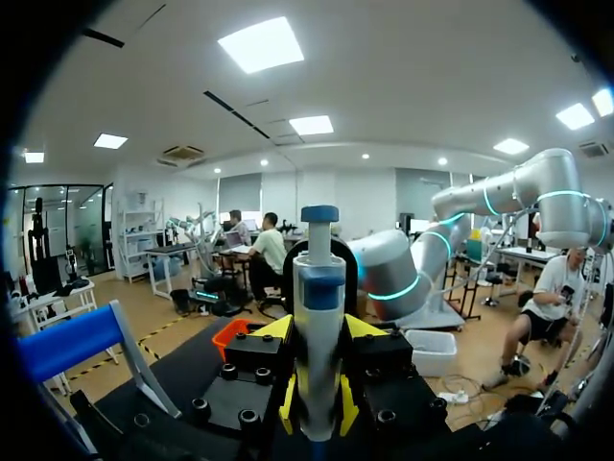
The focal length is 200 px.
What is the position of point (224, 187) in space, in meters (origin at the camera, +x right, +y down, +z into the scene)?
(-2.953, -1.656, 5.900)

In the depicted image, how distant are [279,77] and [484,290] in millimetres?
4405

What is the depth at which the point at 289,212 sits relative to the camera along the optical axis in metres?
5.512

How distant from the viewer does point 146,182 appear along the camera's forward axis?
3453 mm

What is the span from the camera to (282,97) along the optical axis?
1.992 m

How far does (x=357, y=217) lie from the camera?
5.180m

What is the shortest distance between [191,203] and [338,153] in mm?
4302

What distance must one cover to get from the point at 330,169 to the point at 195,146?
3356mm

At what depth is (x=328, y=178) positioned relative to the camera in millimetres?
5141

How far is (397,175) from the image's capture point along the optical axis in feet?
16.189

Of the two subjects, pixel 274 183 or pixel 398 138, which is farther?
pixel 274 183

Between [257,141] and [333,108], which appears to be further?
[257,141]

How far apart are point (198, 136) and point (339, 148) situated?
2645mm

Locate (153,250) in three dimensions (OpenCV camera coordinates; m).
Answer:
(-2.561, 0.166, 2.435)

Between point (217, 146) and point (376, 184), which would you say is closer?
point (217, 146)

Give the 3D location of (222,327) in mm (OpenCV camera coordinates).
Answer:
(-360, 338, 668)

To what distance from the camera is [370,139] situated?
3.381 metres

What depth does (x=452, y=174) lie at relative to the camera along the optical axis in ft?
15.108

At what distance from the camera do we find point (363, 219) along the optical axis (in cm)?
516.6

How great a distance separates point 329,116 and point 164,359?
3123 millimetres

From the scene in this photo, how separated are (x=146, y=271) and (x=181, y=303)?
7.090ft

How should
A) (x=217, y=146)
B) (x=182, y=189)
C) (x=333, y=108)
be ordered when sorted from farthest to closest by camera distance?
(x=182, y=189)
(x=217, y=146)
(x=333, y=108)

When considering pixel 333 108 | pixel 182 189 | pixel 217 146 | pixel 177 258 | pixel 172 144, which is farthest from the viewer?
pixel 182 189
